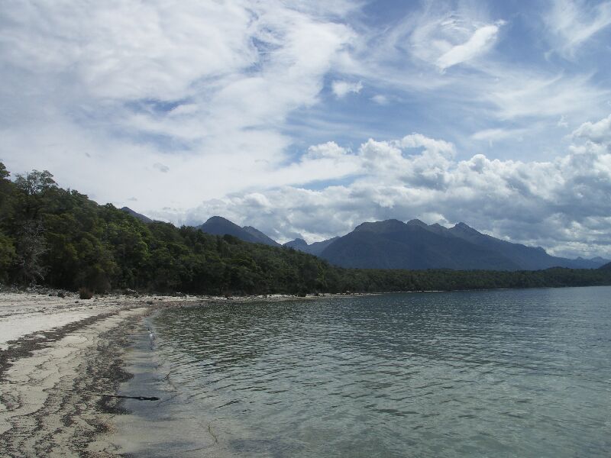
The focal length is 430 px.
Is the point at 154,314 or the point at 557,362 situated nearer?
the point at 557,362

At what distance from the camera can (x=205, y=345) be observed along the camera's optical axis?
116 ft

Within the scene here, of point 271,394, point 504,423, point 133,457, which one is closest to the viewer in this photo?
point 133,457

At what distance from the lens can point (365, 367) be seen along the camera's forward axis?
2725 centimetres

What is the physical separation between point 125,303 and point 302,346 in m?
50.7

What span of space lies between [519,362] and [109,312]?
4730cm

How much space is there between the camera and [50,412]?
45.2 feet

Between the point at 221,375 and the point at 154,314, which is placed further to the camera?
the point at 154,314

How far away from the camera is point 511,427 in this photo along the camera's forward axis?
15.8m

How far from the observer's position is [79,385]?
1803cm

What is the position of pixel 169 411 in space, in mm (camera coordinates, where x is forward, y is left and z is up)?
(16763, 5289, -7097)

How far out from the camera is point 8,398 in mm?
14316

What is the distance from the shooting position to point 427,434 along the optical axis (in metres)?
15.1

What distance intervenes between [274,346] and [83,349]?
14.4 meters

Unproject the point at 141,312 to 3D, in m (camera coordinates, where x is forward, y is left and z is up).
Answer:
(63.68, 24.10, -12.37)

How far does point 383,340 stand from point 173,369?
72.1 feet

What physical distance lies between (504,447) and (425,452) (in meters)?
2.80

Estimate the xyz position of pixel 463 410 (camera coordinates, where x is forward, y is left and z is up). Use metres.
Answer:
(17.90, -6.74, -7.71)

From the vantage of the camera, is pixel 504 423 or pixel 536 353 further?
pixel 536 353

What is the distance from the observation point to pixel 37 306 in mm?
47335

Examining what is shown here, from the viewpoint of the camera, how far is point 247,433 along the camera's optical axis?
586 inches

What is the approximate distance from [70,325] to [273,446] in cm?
2921

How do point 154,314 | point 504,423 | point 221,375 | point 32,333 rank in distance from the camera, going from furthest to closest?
point 154,314, point 32,333, point 221,375, point 504,423
